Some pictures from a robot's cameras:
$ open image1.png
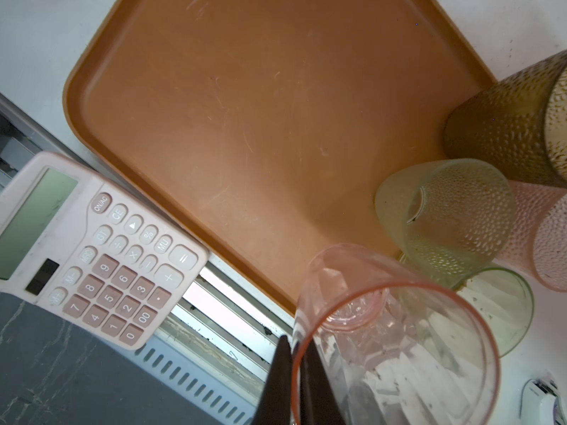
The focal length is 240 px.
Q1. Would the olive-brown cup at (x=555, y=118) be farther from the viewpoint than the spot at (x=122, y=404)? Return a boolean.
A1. False

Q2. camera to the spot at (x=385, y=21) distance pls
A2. 19.6 centimeters.

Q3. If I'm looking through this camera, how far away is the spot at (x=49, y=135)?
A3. 21.5 centimeters.

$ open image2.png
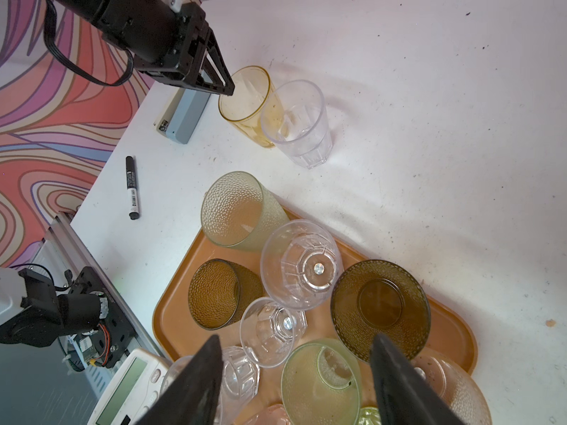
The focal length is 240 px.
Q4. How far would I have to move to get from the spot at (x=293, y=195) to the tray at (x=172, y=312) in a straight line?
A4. 26.5 centimeters.

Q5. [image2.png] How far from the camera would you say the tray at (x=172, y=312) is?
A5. 39.4 centimeters.

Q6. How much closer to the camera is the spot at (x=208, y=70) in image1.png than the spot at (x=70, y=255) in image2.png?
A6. 34.2 centimeters.

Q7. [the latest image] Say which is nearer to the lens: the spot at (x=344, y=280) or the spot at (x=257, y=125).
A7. The spot at (x=344, y=280).

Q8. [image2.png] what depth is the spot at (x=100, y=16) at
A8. 21.2 centimeters.

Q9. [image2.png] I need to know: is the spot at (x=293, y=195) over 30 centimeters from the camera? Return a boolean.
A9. True

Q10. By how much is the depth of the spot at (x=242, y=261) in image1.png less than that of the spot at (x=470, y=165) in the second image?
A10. 4.0 centimeters.

